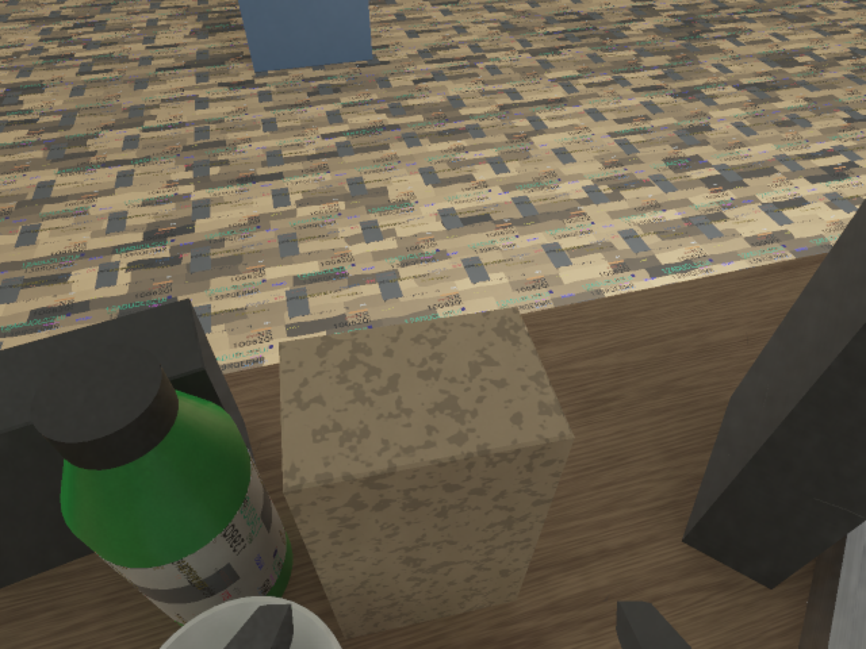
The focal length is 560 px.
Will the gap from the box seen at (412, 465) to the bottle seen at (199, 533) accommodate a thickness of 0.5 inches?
Yes.
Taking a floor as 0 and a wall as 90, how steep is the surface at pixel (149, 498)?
64°.
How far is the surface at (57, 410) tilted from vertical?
90°.
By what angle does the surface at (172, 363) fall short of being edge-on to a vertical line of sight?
90°.
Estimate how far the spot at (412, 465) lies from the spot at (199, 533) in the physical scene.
2.9 inches.
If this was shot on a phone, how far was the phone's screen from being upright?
47°.
